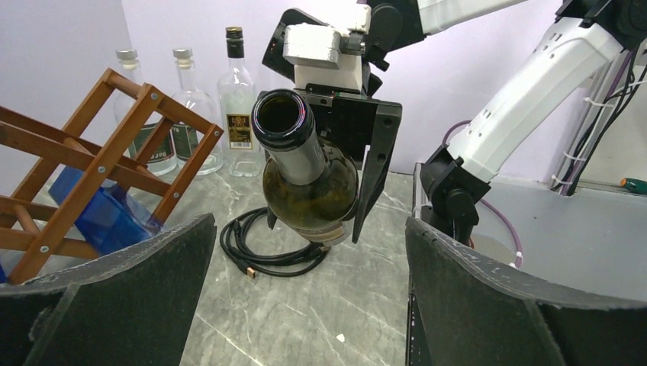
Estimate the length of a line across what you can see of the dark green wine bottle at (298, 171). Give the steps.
Physical span ≈ 6.3 cm
Edges: (265, 197), (332, 145)
Span in the image = √((332 − 265)² + (197 − 145)²) = 85 px
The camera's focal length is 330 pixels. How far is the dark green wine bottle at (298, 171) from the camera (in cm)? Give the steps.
Distance from the camera = focal length × physical span / span in the image = 330 × 6.3 / 85 = 24.5 cm
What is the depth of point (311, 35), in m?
0.24
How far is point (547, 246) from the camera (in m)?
0.52
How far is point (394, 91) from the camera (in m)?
0.70
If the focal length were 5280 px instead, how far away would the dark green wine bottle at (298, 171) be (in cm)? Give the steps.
Distance from the camera = focal length × physical span / span in the image = 5280 × 6.3 / 85 = 391.3 cm
